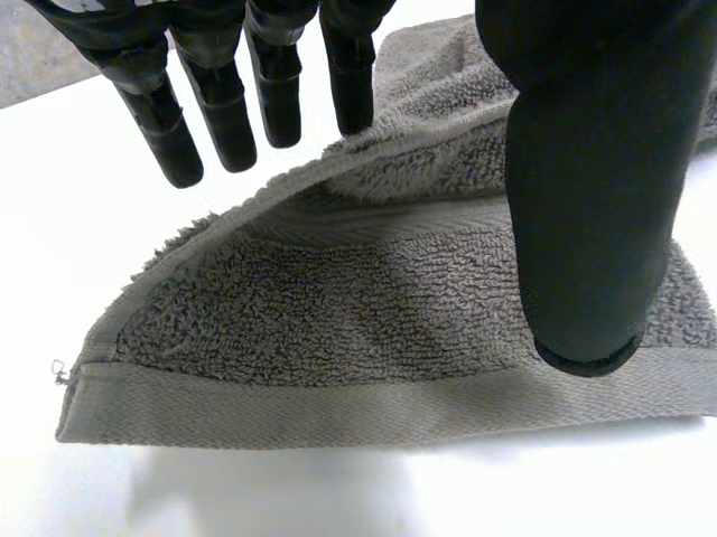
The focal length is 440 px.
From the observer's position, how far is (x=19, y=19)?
51.9cm

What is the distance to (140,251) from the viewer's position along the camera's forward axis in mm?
403

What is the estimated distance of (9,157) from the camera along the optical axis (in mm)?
470

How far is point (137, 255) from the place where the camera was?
40.0 cm

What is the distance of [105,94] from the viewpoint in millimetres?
534

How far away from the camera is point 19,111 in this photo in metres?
0.535

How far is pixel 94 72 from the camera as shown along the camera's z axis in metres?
0.578

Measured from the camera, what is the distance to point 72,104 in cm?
53.1

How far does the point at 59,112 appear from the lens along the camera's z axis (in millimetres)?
521
